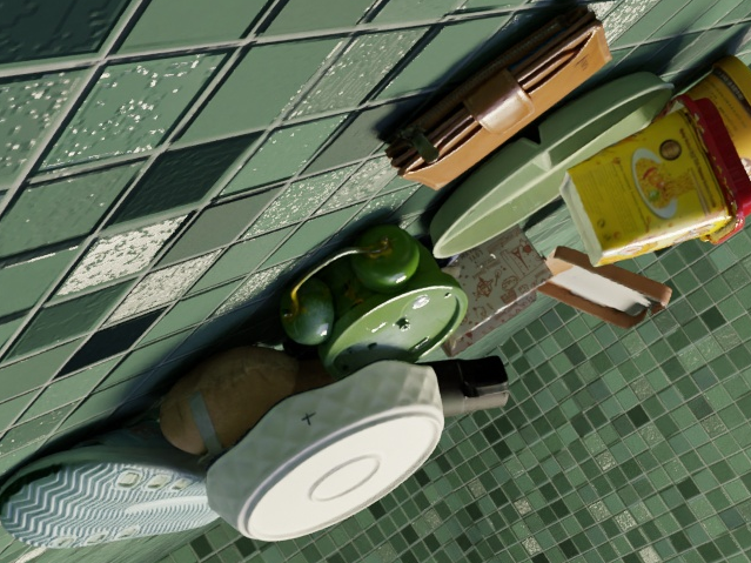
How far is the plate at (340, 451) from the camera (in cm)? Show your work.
Endpoints: (208, 502), (444, 407)
True span ~ 19.9 cm
Span in the image = sqrt((444 - 208)**2 + (502 - 407)**2) = 254 px
Focal length ~ 1080 px
Depth = focal length * true span / span in the image = 1080 * 19.9 / 254 = 84.6 cm
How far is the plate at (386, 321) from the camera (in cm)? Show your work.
Endpoints: (285, 322), (464, 316)
True span ~ 15.7 cm
Span in the image = sqrt((464 - 285)**2 + (322 - 316)**2) = 179 px
Depth = focal length * true span / span in the image = 1080 * 15.7 / 179 = 94.7 cm
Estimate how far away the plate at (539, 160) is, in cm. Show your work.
Endpoints: (431, 251), (661, 78)
True span ~ 23.1 cm
Span in the image = sqrt((661 - 431)**2 + (251 - 78)**2) = 288 px
Depth = focal length * true span / span in the image = 1080 * 23.1 / 288 = 86.6 cm
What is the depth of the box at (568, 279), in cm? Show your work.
Endpoints: (445, 342), (669, 303)
True span ~ 25.3 cm
Span in the image = sqrt((669 - 445)**2 + (342 - 303)**2) = 227 px
Depth = focal length * true span / span in the image = 1080 * 25.3 / 227 = 120.4 cm
